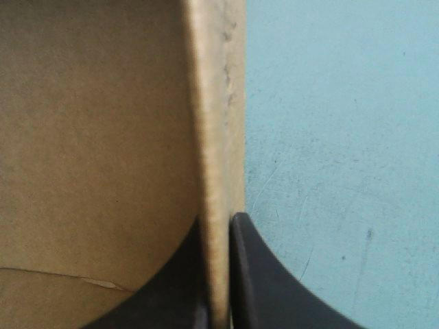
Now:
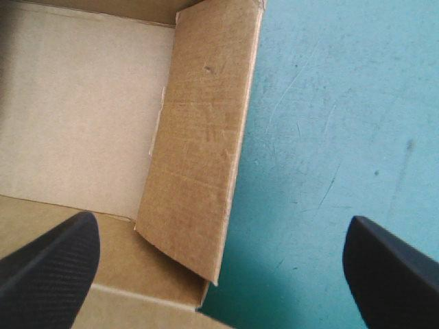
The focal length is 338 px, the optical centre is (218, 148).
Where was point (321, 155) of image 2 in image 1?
[297, 240]
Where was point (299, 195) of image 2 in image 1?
hidden
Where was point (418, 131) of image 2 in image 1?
[376, 222]
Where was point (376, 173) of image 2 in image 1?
[343, 257]
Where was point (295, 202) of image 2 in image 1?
hidden
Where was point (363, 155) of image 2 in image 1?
[332, 241]
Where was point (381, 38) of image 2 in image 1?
[342, 144]
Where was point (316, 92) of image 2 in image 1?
[292, 184]
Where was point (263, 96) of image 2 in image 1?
[248, 186]
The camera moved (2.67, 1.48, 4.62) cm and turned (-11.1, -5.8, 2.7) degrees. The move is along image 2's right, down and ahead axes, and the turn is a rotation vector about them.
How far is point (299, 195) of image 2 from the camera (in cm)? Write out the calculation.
Match in image 1: hidden, so can't triangulate
Depth by eye ≈ 29.7 cm
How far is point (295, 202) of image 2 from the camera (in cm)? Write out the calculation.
Match in image 1: hidden, so can't triangulate
Depth by eye ≈ 29.7 cm
